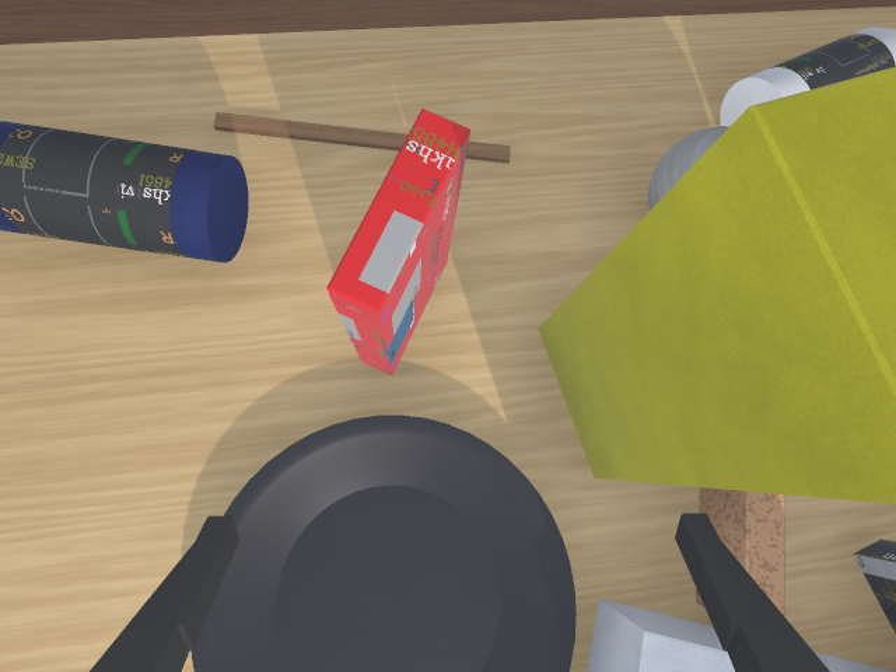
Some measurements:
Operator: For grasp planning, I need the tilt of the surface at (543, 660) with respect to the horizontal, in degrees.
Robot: 24 degrees
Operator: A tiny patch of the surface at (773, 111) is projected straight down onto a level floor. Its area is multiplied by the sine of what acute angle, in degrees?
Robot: 89 degrees
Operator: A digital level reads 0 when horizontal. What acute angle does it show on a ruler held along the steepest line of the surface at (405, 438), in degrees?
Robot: 24 degrees
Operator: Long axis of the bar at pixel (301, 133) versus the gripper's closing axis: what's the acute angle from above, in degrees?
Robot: 5 degrees
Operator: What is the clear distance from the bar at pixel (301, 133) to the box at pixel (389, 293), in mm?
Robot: 53 mm
